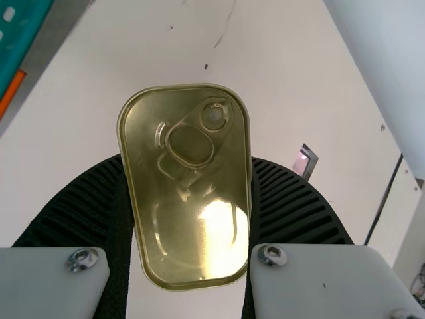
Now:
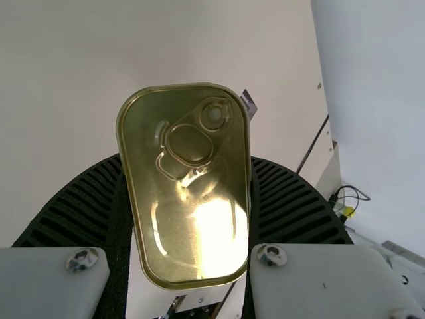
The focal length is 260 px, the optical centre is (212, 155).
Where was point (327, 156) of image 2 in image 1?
[414, 198]
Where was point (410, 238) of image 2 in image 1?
out of view
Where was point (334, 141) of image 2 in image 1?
[419, 180]
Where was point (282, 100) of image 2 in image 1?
[343, 147]
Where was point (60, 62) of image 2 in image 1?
hidden
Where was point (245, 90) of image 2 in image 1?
[304, 144]
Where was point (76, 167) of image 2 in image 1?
hidden
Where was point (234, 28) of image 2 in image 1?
[286, 98]
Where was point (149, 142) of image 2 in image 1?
moved
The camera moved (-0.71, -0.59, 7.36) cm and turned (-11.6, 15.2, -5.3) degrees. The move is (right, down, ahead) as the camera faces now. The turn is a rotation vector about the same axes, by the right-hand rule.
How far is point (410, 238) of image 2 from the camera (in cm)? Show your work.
In image 1: out of view, so can't triangulate
Estimated depth: about 126.8 cm
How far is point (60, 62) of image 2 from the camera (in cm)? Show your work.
In image 1: hidden, so can't triangulate
Estimated depth: about 19.5 cm
